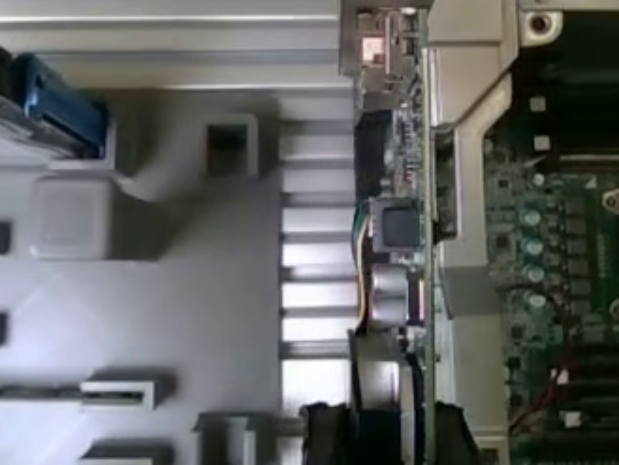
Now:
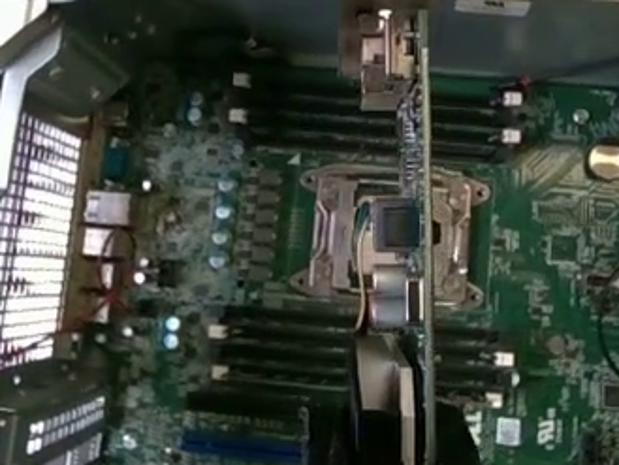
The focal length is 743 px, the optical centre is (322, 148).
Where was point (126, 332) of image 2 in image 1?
hidden
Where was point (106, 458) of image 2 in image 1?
out of view
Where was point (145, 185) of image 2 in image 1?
hidden
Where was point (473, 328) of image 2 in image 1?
out of view
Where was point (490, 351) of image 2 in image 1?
out of view
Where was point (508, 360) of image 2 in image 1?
out of view
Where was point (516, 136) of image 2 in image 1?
out of view
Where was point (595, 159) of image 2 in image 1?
out of view
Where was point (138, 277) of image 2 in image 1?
hidden
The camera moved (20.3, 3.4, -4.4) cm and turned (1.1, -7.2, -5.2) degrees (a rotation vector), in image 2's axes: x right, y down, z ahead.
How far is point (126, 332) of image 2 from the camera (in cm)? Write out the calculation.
In image 1: hidden, so can't triangulate
Estimated depth ≈ 39.3 cm
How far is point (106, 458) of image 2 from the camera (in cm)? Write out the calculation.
In image 1: out of view, so can't triangulate
Estimated depth ≈ 39.4 cm
